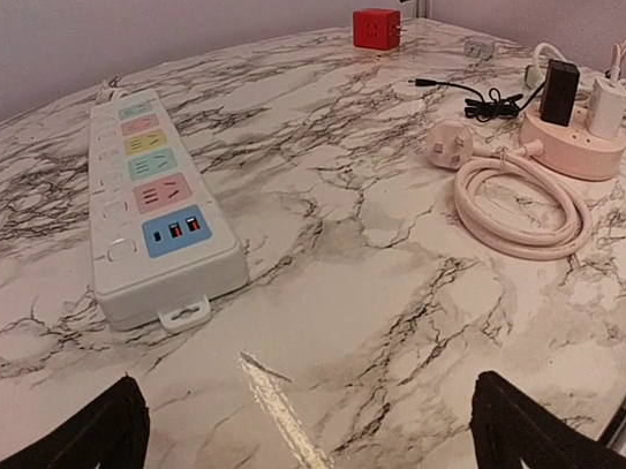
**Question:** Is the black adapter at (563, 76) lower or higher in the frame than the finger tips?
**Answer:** Higher.

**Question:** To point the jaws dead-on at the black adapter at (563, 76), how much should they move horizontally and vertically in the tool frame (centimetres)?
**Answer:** Right by 20.8cm, up by 7.1cm.

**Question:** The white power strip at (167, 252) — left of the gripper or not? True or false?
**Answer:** True.

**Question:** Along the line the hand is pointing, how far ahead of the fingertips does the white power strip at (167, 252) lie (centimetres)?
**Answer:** 9.4cm.

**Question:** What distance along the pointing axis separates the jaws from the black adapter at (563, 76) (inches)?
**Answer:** 8.5in.

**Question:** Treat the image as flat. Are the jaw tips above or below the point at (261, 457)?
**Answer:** Above.

